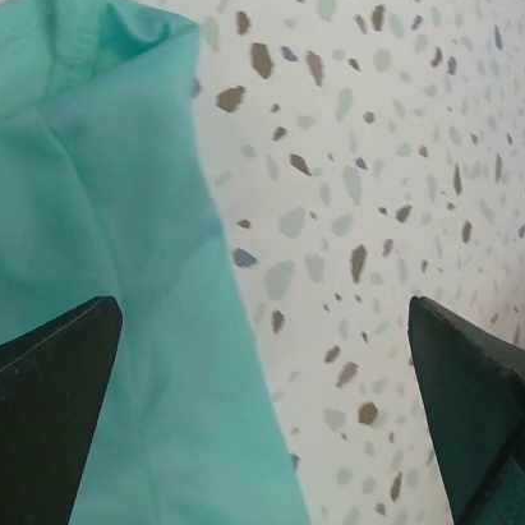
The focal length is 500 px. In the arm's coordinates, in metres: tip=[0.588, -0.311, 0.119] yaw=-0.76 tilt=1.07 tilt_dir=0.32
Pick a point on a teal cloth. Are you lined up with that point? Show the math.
Teal cloth: pixel (38, 183)
Where the gripper would land if it went straight down: (131, 284)
Offset right in the picture ≈ -0.039 m
Offset up in the picture ≈ 0.041 m
Picture right, in the arm's axes = (cos(yaw), sin(yaw)) = (cos(-0.76), sin(-0.76)) = (0.725, -0.689)
Picture up, in the arm's axes = (-sin(yaw), cos(yaw)) = (0.689, 0.725)
Move = offset right × picture right + offset up × picture up = -0.039 × (0.725, -0.689) + 0.041 × (0.689, 0.725) = (0.000, 0.057) m
Target = tip + move = (0.588, -0.311) + (0.000, 0.057) = (0.588, -0.254) m
Length of the move = √(0.000² + 0.057²) = 0.057 m
Lined up (within 0.02 m)? 0.057 ≥ 0.02, so no
